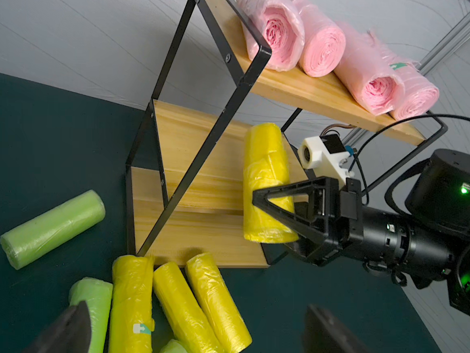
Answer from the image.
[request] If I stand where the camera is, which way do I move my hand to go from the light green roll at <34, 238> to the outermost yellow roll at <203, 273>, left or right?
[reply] right
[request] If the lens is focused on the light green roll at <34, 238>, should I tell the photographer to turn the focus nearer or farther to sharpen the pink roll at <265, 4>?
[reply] nearer
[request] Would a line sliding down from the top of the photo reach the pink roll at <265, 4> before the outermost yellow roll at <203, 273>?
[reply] yes
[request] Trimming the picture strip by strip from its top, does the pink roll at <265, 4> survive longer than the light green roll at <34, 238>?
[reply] no
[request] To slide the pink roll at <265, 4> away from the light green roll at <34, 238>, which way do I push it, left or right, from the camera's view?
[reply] right
